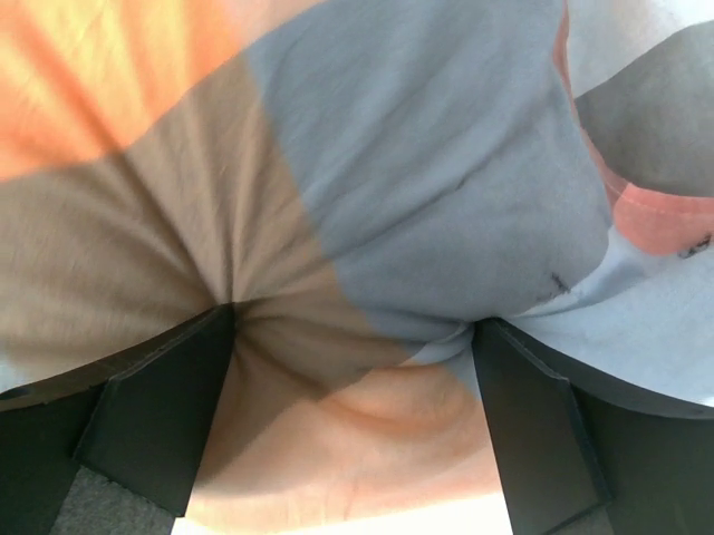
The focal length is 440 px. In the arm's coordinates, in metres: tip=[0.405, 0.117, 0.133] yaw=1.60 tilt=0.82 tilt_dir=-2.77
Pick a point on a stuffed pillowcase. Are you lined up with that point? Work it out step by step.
Stuffed pillowcase: pixel (423, 168)
Spot straight below the gripper: (349, 320)
Gap right in the image: about 0.026 m
Gap up in the image: about 0.048 m
Image right, in the arm's axes = (cos(yaw), sin(yaw)) = (cos(1.60), sin(1.60)) = (-0.029, 1.000)
Image up, in the arm's axes = (-sin(yaw), cos(yaw)) = (-1.000, -0.029)
Move = gap right * image right + gap up * image up = 0.026 * (-0.029, 1.000) + 0.048 * (-1.000, -0.029) = (-0.049, 0.025) m
New position = tip + move = (0.405, 0.117) + (-0.049, 0.025) = (0.356, 0.142) m
Distance to move = sqrt((-0.049)^2 + 0.025^2) = 0.055 m
Lined up (within 0.02 m)? 0.055 >= 0.02, so no
